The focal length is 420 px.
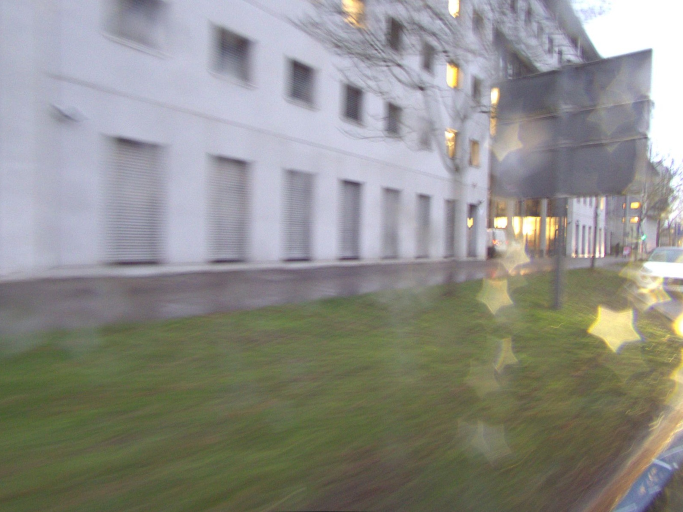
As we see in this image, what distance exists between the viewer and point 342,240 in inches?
632

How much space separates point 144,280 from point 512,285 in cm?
886

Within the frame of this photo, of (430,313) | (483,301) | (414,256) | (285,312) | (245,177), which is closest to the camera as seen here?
(285,312)

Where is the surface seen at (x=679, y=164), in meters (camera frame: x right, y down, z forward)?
(21.19, -5.53, 27.37)

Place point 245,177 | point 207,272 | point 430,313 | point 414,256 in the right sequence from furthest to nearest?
point 414,256
point 245,177
point 207,272
point 430,313

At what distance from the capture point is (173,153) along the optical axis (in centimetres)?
1067

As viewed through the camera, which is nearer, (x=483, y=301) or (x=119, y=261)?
(x=483, y=301)

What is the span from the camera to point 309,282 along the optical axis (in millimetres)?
10034

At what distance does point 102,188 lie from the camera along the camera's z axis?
9.43 m

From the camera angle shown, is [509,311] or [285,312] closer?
[285,312]

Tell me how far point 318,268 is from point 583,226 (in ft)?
127

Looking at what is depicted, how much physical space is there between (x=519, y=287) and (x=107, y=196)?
33.2 ft

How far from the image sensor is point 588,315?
7.61 meters

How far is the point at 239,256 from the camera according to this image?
12555 millimetres

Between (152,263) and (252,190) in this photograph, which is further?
(252,190)

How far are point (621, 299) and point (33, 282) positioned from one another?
1384cm

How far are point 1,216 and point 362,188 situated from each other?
11.6 m

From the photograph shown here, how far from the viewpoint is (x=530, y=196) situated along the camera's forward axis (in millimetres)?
8917

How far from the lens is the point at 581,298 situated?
9.82 metres

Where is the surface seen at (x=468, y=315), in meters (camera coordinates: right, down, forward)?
(1.99, 0.90, 6.76)

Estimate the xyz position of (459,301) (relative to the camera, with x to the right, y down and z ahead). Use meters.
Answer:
(2.12, 0.79, 7.74)

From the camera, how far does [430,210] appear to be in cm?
2081

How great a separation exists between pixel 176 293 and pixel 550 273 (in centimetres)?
1251
